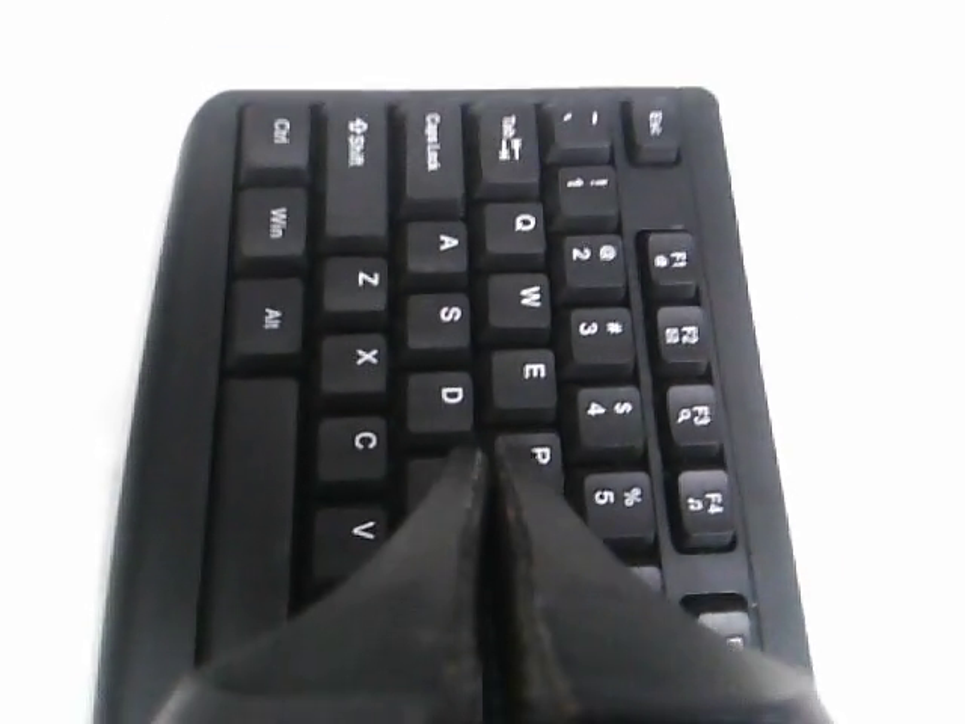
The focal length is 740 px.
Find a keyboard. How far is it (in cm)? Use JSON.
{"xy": [403, 278], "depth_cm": 17.5}
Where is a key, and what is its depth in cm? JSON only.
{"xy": [356, 127], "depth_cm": 18.7}
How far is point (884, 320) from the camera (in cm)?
20.7
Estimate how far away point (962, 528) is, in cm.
19.1
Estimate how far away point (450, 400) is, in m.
0.165
